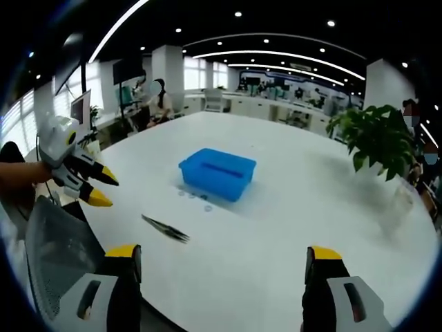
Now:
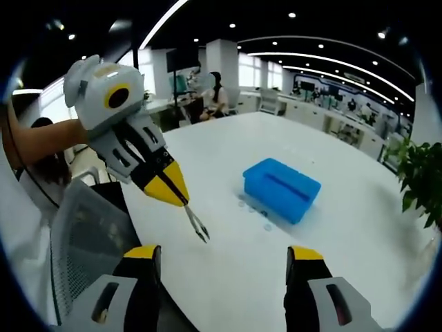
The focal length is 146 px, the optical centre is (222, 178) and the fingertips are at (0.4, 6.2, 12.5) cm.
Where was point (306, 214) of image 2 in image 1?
[246, 190]
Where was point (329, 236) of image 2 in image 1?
[274, 206]
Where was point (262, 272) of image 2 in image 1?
[208, 248]
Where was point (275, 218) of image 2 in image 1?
[215, 200]
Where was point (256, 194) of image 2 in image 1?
[194, 181]
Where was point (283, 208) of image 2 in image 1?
[221, 189]
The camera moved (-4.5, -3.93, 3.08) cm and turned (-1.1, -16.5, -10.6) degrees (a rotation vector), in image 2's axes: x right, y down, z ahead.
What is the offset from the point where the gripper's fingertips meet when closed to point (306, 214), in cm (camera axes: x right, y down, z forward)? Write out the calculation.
Same point in image 1: (246, 190)
Lens distortion: too large to triangulate
Depth by eye ≈ 29.5 cm
Right of the camera ≈ 19.5 cm
Down from the camera ≈ 8.4 cm
Offset = (right, down, depth) - fingertips = (19.5, 8.4, 29.5) - (0.4, 6.2, 12.5) = (19.1, 2.2, 17.0) cm
Between the fingers? no
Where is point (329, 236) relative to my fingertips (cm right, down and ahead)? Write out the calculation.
Same point in image 1: (274, 206)
Lens distortion: too large to triangulate
Depth by eye ≈ 23.9 cm
Right of the camera ≈ 23.5 cm
Down from the camera ≈ 12.7 cm
Offset = (right, down, depth) - fingertips = (23.5, 12.7, 23.9) - (0.4, 6.2, 12.5) = (23.1, 6.5, 11.4) cm
Between the fingers? no
